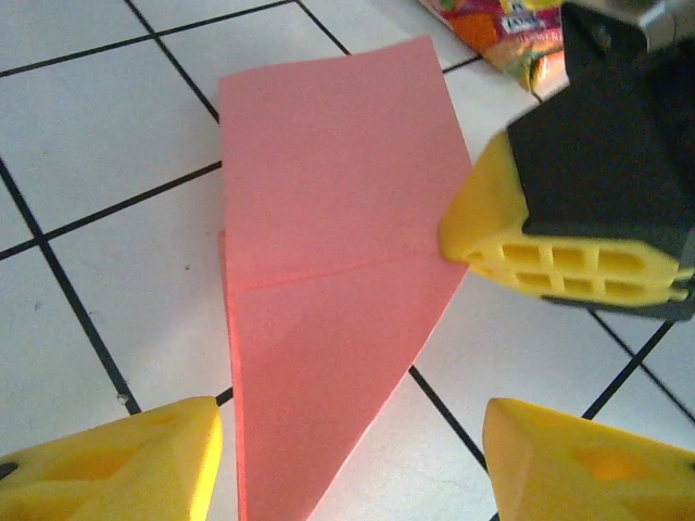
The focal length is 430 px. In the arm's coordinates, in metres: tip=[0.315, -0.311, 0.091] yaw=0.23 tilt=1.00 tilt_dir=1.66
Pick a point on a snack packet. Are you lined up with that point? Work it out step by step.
Snack packet: at (515, 33)
Where the gripper would land, going straight down: (323, 442)
Error right in the picture ≈ 0.122 m
Error up in the picture ≈ 0.253 m
Picture right, in the arm's axes = (cos(yaw), sin(yaw)) = (cos(0.23), sin(0.23)) = (0.974, 0.228)
Picture up, in the arm's axes = (-sin(yaw), cos(yaw)) = (-0.228, 0.974)
Move = error right × picture right + error up × picture up = 0.122 × (0.974, 0.228) + 0.253 × (-0.228, 0.974) = (0.061, 0.274) m
Goal = tip + move = (0.315, -0.311) + (0.061, 0.274) = (0.376, -0.037) m
Distance to move = √(0.061² + 0.274²) = 0.281 m
Lined up (within 0.02 m)? 0.281 ≥ 0.02, so no
